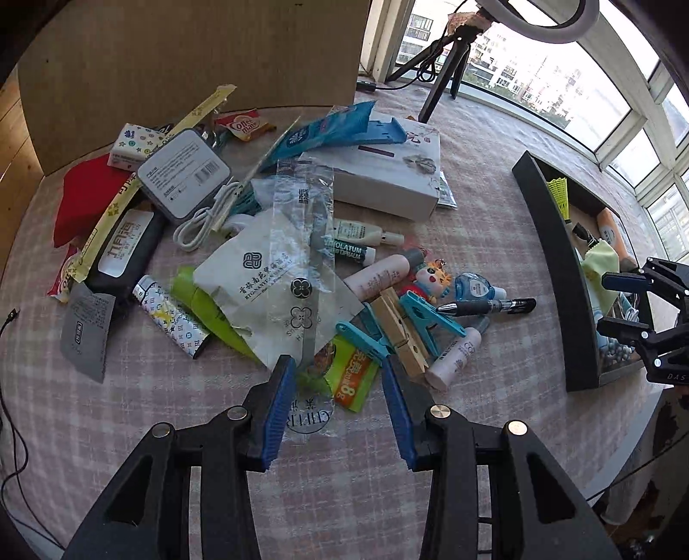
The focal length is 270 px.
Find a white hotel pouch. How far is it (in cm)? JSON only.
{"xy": [252, 273], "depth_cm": 15.9}
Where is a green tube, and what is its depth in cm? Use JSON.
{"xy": [185, 292], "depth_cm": 15.7}
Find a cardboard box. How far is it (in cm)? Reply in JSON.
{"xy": [395, 179], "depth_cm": 19.4}
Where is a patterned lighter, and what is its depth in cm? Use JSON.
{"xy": [183, 327], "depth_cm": 16.1}
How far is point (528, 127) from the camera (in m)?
0.423
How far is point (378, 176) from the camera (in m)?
0.194
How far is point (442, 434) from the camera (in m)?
0.067
